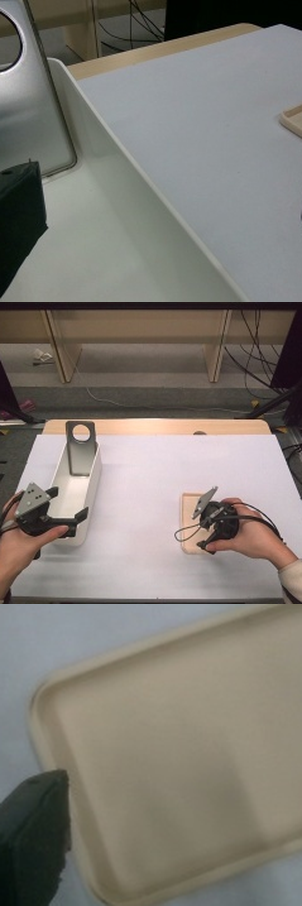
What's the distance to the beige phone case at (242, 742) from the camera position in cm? 13.8
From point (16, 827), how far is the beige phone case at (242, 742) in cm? 9.1
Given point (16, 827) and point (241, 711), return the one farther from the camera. point (241, 711)
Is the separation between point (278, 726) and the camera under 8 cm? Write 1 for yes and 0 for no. 0
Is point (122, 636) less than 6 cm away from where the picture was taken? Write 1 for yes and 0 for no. 0
